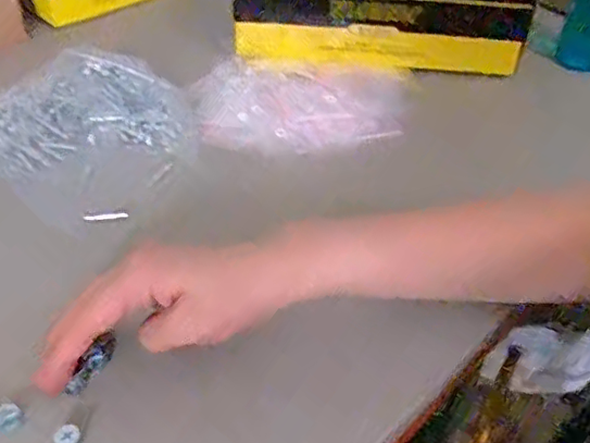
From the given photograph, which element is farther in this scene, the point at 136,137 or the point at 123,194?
the point at 136,137

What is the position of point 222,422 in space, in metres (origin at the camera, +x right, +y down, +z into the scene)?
(-0.046, 0.127, 0.380)

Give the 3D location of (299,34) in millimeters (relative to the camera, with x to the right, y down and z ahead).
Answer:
(4, -195, 649)

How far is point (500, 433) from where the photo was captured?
36.2cm

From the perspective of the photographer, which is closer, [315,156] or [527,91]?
[315,156]

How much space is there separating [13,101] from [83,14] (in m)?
0.220

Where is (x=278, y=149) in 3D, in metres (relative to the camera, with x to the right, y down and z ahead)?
(-0.015, -0.064, 0.556)

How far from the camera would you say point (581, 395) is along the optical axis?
1.155 ft

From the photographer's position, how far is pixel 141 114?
0.588m

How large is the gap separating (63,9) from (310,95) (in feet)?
1.134

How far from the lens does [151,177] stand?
0.529 m

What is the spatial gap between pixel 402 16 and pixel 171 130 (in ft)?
0.850

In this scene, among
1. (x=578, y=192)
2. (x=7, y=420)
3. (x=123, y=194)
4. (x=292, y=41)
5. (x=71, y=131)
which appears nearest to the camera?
(x=7, y=420)

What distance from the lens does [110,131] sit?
57.2 cm

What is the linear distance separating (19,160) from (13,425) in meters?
0.262

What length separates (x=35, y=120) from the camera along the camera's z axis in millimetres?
563

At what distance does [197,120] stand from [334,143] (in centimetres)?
13.1

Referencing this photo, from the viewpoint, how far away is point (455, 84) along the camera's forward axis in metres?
0.684

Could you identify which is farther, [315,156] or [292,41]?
[292,41]

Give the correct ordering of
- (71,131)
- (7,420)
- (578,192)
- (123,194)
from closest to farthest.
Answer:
(7,420) → (123,194) → (71,131) → (578,192)

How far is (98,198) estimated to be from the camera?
505 millimetres

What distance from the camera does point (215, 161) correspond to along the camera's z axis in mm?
544

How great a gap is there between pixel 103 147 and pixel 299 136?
179 millimetres
